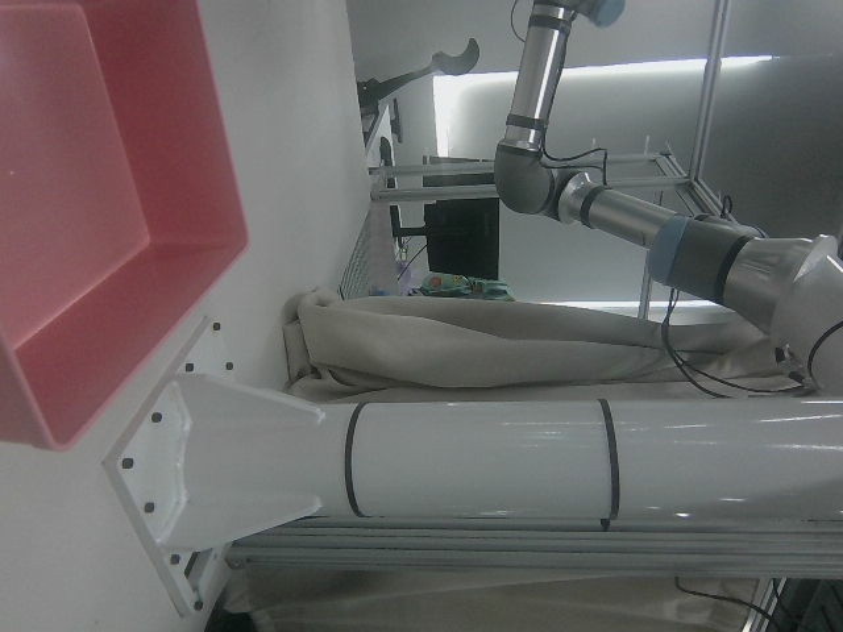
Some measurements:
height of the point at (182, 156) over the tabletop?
5.9 centimetres
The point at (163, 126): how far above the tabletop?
4.7 centimetres
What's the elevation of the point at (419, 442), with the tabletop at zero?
26.6 centimetres
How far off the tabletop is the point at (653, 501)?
49.3 centimetres
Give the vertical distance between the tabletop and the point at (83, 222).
0.0 centimetres
